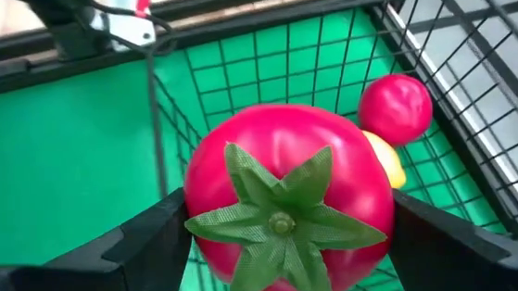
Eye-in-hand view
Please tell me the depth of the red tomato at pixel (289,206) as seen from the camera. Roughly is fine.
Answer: 8 centimeters.
